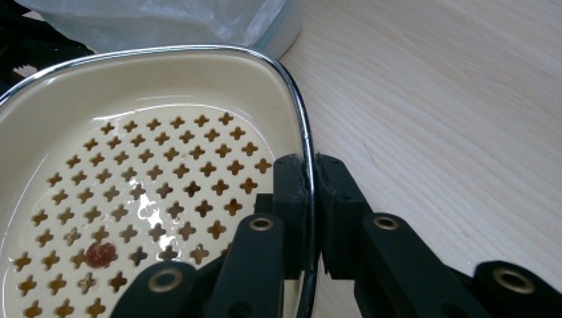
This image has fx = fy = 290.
For pixel (367, 198) and pixel (487, 33), which is farther from the camera?
Pixel (487, 33)
For pixel (220, 23) and pixel (411, 114), which is farther from the camera?
Pixel (411, 114)
For pixel (349, 125) and pixel (78, 19), which is farther from the camera?
Pixel (349, 125)
How far into the scene is pixel (363, 184), counting from the camera?
23.2cm
From pixel (363, 184), how far is pixel (411, 114)?
8.4cm
need distance pixel (78, 19) to pixel (349, 125)
21.2cm
